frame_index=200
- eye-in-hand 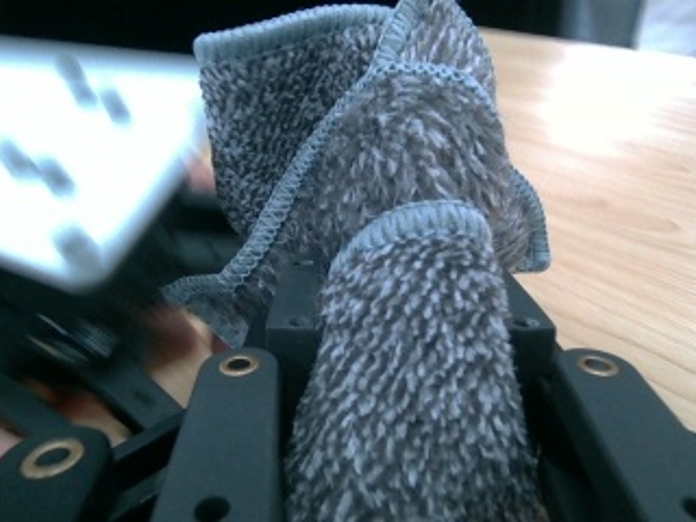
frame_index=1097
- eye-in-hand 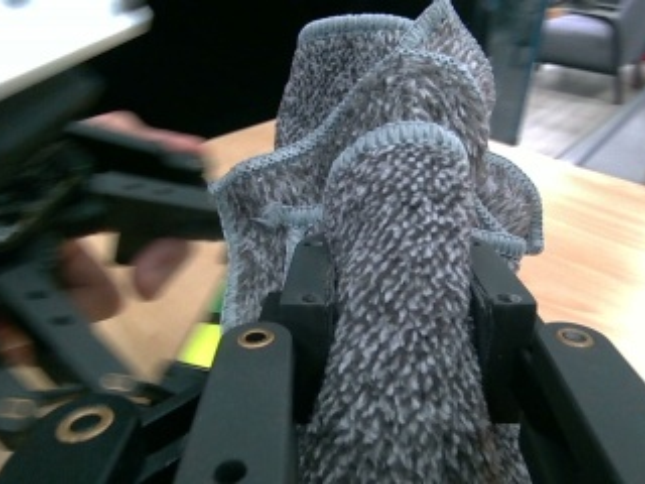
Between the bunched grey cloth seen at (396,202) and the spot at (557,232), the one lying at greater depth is the spot at (557,232).
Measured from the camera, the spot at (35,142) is 118 millimetres away.
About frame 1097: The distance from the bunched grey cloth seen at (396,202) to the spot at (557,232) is 357 millimetres.
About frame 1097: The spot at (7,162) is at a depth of 116 millimetres.
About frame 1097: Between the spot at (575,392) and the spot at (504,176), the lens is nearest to the spot at (575,392).
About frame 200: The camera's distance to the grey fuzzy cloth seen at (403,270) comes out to 70 millimetres.
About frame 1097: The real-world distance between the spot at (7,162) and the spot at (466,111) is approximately 115 millimetres.
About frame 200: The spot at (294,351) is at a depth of 74 millimetres.
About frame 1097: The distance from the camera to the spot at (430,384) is 69 millimetres.
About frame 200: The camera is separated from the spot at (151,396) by 126 millimetres.
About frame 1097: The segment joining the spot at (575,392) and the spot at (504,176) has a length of 91 millimetres.
